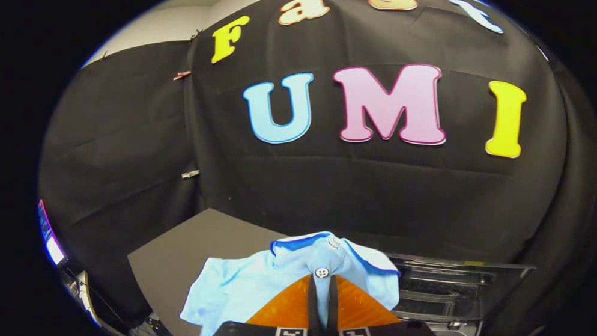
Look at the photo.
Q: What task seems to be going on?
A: The gripper seems to be handling or folding a light blue garment.
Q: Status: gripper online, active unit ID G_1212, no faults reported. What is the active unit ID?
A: G_1212
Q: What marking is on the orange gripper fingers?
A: Black-and-white square markers
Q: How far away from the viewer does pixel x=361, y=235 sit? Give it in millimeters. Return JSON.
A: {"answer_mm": 775}
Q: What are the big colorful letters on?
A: A black cloth backdrop
